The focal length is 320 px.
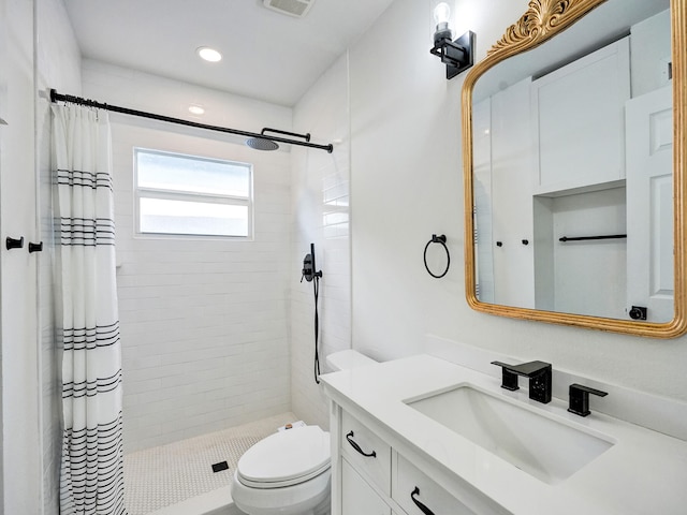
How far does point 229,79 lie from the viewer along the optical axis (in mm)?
2434

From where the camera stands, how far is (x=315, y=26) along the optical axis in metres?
1.86

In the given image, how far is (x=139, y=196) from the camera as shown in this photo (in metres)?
2.36

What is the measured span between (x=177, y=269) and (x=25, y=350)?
4.41 ft

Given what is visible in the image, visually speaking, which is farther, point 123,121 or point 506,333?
point 123,121

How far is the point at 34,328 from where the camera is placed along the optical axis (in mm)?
1233

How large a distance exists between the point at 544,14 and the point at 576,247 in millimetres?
749

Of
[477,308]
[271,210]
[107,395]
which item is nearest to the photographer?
[477,308]

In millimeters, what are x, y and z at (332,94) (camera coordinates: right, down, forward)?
(-80, -1148, 2268)

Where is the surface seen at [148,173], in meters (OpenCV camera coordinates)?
(-1.46, -0.63, 2.41)

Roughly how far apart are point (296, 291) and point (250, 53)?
1.79 metres

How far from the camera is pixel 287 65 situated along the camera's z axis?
2266mm

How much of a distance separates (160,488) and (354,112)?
260 centimetres

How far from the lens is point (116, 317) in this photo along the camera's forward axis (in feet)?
5.27

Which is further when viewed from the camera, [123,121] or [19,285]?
[123,121]

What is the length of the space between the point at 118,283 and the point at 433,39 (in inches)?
95.5

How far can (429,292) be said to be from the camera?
4.79ft

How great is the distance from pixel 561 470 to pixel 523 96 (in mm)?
1148

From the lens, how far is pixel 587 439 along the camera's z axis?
2.62 feet

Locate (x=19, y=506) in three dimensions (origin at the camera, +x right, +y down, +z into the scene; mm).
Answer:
(-1050, 810, 1043)

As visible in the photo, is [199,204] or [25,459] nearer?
[25,459]

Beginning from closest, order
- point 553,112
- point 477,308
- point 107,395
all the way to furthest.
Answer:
point 553,112 → point 477,308 → point 107,395

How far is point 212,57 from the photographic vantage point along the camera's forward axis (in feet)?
7.08
